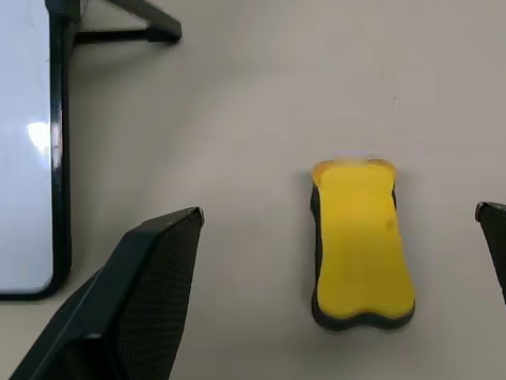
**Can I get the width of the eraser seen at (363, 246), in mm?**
34 millimeters

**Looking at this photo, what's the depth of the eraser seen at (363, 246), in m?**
0.163 meters

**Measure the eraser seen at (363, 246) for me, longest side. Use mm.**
69 millimeters

